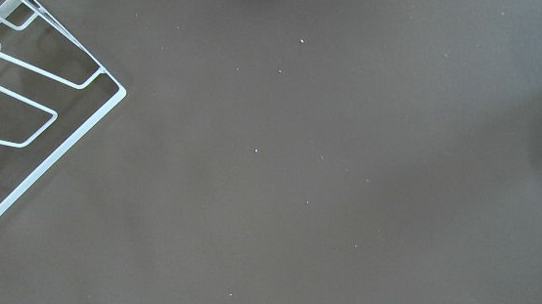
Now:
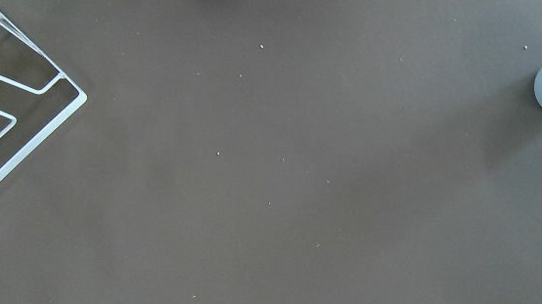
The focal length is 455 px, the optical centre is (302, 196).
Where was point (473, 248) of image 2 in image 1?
[517, 252]
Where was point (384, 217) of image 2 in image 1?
[425, 218]
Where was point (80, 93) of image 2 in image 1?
[120, 88]
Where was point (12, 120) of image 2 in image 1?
[53, 115]
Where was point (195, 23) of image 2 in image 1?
[234, 17]
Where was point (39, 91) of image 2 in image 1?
[79, 86]
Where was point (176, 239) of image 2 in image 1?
[213, 237]
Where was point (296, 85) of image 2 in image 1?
[337, 81]
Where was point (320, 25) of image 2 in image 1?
[362, 19]
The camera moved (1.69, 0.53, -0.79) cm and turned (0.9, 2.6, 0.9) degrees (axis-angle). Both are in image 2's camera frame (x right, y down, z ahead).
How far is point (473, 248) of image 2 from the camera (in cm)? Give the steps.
Match in image 1: (517, 252)
Lens distortion: small
Corrected for the turn = (517, 252) rotated by (-0.9, -2.6, -0.9) degrees = (494, 255)
Disparity in x = 494 - 473 = 21 px
Pixels from centre = 494 - 302 = 192 px
Depth = (focal length · move right - pixels from centre · move ahead) / disparity = (455 · 1.69 - 192 · (-0.79)) / 21 = (768.95 - (-151.68)) / 21 = 920.63 / 21 = 43.8 cm
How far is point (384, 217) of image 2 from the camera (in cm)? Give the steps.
Match in image 1: (425, 218)
Lens distortion: small
Corrected for the turn = (425, 218) rotated by (-0.9, -2.6, -0.9) degrees = (404, 223)
Disparity in x = 404 - 384 = 20 px
Pixels from centre = 404 - 302 = 102 px
Depth = (focal length · move right - pixels from centre · move ahead) / disparity = (455 · 1.69 - 102 · (-0.79)) / 20 = (768.95 - (-80.58)) / 20 = 849.53 / 20 = 42.5 cm
